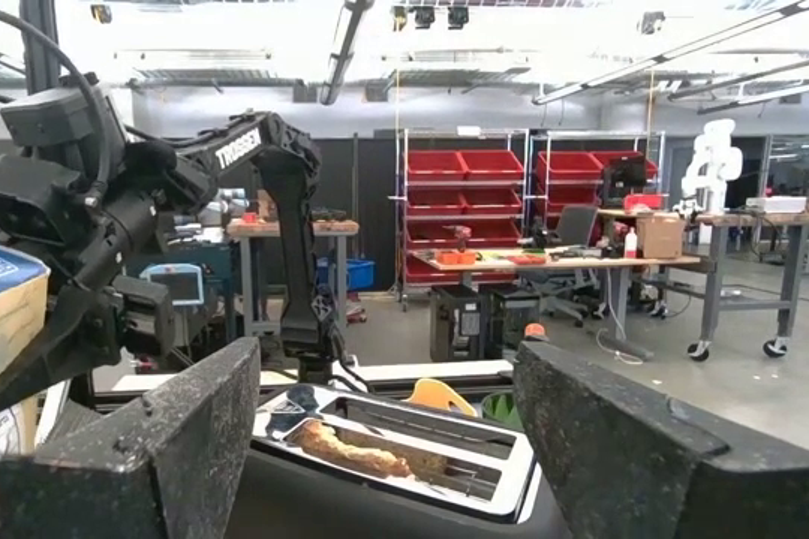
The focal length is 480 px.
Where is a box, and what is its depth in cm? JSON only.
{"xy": [658, 229], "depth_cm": 285.3}
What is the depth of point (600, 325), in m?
3.377
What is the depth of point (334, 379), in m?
0.725
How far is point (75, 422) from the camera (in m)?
0.631
